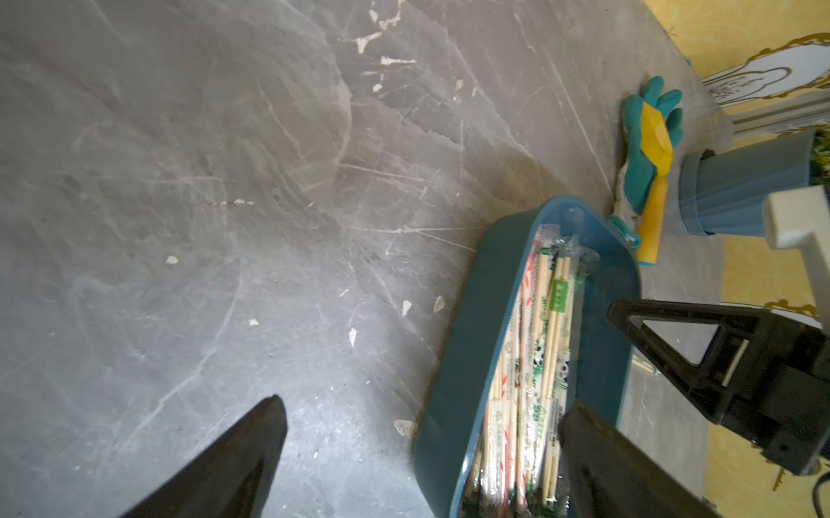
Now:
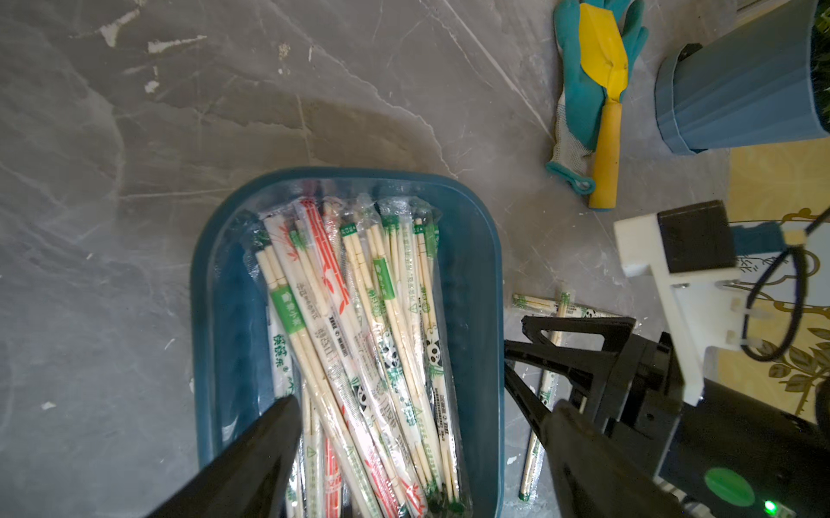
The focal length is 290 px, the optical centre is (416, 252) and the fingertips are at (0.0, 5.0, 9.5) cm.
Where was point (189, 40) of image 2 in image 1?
[406, 62]
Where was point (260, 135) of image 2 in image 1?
[434, 142]
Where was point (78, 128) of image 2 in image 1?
[327, 105]
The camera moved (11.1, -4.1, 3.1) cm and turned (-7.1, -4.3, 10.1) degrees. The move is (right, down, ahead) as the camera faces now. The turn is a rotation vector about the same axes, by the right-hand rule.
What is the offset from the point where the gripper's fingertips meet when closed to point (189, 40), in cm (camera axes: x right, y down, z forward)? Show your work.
Match in image 1: (406, 62)
Lens distortion: small
With the camera's turn undone = (406, 62) rotated by (7.1, 4.3, -10.1) degrees = (388, 10)
Disparity in x = 388 - 189 = 199 px
Pixels from centre = 388 - 416 = -28 px
Depth = (focal length * move right - pixels from centre * move ahead) / disparity = (290 * 11.1 - (-28) * 3.1) / 199 = (3219 - (-86.8)) / 199 = 3305.8 / 199 = 16.6 cm
Right of the camera ≈ -13.0 cm
Down from the camera ≈ -11.4 cm
From the fingertips = (right, down, depth) - fingertips = (-13.0, -11.4, 16.6) - (0.0, 5.0, 9.5) = (-13.0, -16.4, 7.1) cm
Between the fingers? no
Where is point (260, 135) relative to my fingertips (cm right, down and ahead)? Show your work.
Match in image 1: (434, 142)
Lens distortion: small
With the camera's turn undone = (434, 142) rotated by (7.1, 4.3, -10.1) degrees = (433, 95)
Disparity in x = 433 - 260 = 173 px
Pixels from centre = 433 - 416 = 17 px
Depth = (focal length * move right - pixels from centre * move ahead) / disparity = (290 * 11.1 - 17 * 3.1) / 173 = (3219 - 52.7) / 173 = 3166.3 / 173 = 18.3 cm
Right of the camera ≈ -9.8 cm
Down from the camera ≈ -6.9 cm
From the fingertips = (right, down, depth) - fingertips = (-9.8, -6.9, 18.3) - (0.0, 5.0, 9.5) = (-9.8, -11.9, 8.8) cm
Between the fingers? no
